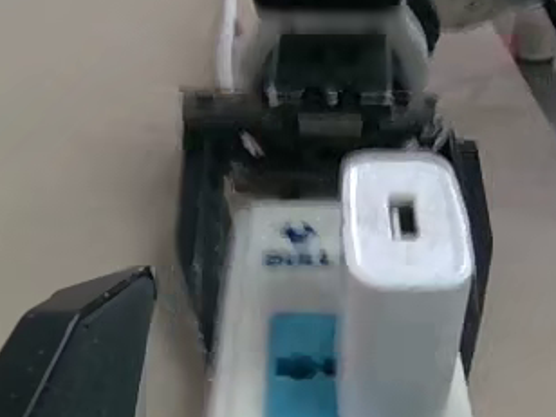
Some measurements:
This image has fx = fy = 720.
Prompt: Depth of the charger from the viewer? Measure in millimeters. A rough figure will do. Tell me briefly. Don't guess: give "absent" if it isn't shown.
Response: From the lens, the charger is about 121 millimetres away.

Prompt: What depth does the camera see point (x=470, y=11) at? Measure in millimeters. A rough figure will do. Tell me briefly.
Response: The depth at point (x=470, y=11) is 292 millimetres.

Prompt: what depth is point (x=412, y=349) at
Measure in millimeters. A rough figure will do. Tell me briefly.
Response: In camera coordinates, point (x=412, y=349) has a depth of 129 millimetres.

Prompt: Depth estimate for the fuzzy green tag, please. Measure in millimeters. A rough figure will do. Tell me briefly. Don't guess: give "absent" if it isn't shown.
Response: absent

